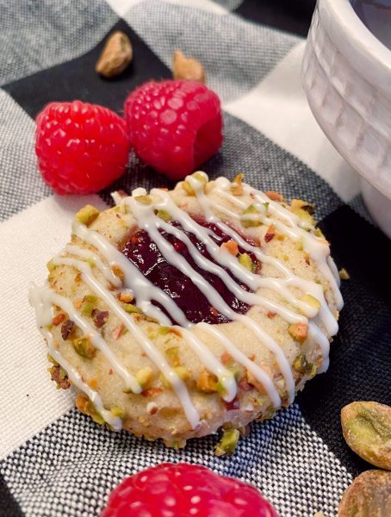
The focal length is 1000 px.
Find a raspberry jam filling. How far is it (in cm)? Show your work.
Pixel: (178, 279)
Edges: (128, 238), (245, 312)
Size in the image = √((245 - 128)² + (312 - 238)²) = 138 px
Real size ≈ 2.1 cm
Depth = focal length · real size / size in the image = 1000 · 2.1 / 138 = 15.2 cm
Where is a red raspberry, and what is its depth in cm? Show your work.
Pixel: (186, 495)
Edges: (112, 493), (270, 505)
Size in the image = √((270 - 112)² + (505 - 493)²) = 158 px
Real size ≈ 2.1 cm
Depth = focal length · real size / size in the image = 1000 · 2.1 / 158 = 13.3 cm
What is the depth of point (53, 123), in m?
0.175
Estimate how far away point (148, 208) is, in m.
0.158
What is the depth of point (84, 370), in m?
0.145
